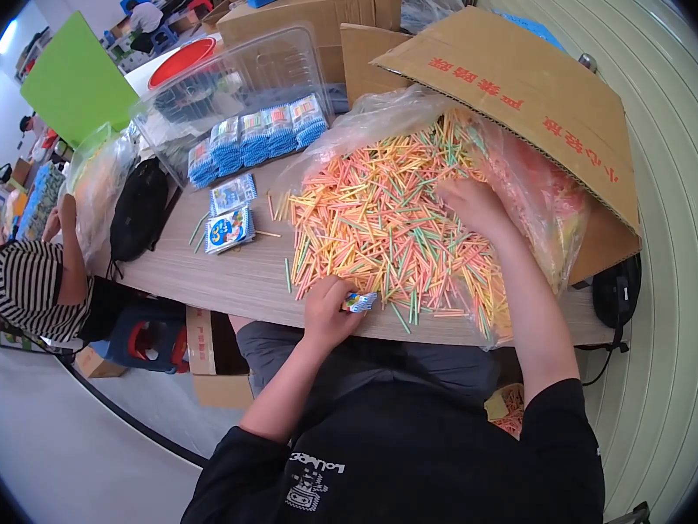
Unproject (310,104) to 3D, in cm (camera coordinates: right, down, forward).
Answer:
(-8.3, -34.1, 50.7)

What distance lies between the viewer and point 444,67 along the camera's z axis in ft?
0.840

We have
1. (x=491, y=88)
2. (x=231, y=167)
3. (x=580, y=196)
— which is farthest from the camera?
(x=231, y=167)

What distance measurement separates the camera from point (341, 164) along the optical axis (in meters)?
0.502

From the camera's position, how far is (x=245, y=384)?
774mm

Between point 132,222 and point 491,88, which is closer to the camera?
point 491,88

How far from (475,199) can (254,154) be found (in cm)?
44.3

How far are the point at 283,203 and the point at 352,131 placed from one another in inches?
8.03

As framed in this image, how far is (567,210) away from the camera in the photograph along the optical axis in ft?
1.146

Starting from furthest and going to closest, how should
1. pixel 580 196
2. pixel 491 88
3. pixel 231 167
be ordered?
pixel 231 167
pixel 580 196
pixel 491 88

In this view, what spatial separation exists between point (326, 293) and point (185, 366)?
1069 mm

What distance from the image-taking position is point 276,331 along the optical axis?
1.713ft

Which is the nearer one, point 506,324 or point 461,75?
point 461,75

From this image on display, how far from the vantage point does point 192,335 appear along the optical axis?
2.719ft

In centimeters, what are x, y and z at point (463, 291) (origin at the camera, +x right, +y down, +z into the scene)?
(19.4, 5.1, 42.8)

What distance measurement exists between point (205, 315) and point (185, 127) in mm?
615

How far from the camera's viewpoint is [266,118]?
512 millimetres

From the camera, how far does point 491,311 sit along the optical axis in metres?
0.415

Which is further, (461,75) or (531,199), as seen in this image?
(531,199)

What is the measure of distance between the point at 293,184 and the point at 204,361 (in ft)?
2.282

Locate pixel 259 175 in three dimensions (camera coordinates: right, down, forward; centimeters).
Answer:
(-19.5, -18.9, 54.3)

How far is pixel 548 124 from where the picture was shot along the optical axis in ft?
0.735

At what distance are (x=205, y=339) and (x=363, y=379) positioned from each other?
24.76 inches
